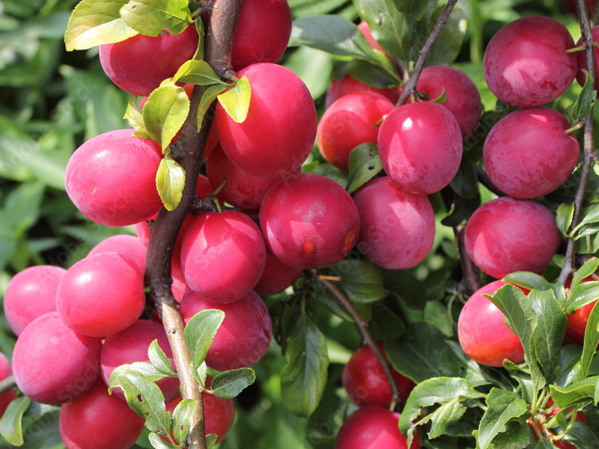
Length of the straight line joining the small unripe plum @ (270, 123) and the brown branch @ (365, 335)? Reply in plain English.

I'd say 4.2 inches.

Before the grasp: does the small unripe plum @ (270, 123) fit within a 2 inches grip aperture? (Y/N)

Y.

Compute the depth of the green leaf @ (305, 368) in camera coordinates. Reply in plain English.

About 13.5 inches from the camera.

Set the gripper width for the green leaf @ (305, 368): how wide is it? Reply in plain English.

About 0.7 inches, judging by the image.

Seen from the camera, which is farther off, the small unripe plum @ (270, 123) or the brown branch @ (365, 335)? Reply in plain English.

Probably the brown branch.

